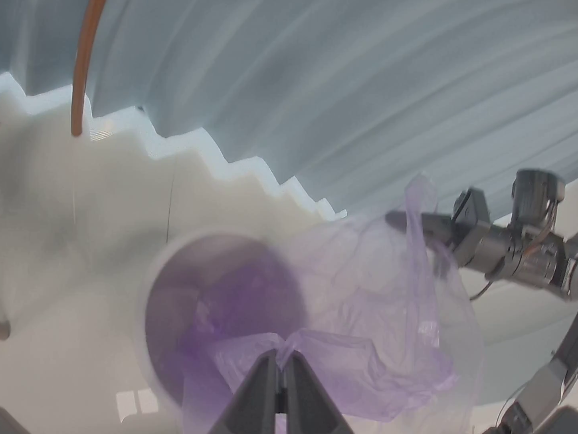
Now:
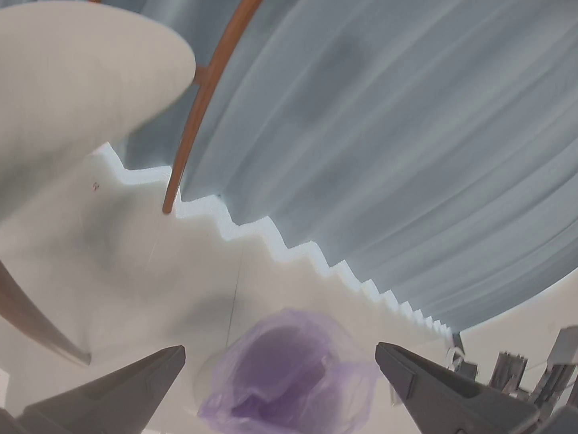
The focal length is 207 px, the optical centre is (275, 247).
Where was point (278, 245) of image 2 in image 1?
[217, 160]
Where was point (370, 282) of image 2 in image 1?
[324, 201]
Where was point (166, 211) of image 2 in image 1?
[76, 132]
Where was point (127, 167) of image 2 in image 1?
[29, 93]
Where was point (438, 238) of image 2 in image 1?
[396, 151]
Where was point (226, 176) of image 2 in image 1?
[147, 79]
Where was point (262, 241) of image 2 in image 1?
[198, 157]
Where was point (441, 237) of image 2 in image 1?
[400, 150]
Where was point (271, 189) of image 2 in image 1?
[200, 84]
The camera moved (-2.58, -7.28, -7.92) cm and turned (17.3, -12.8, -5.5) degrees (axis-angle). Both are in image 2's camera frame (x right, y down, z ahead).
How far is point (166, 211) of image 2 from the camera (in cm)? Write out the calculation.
Match in image 1: (76, 132)
Lens distortion: too large to triangulate
Depth by eye: about 55.8 cm
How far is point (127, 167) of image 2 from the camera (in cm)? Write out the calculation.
Match in image 1: (29, 93)
Lens distortion: too large to triangulate
Depth by eye: about 50.7 cm
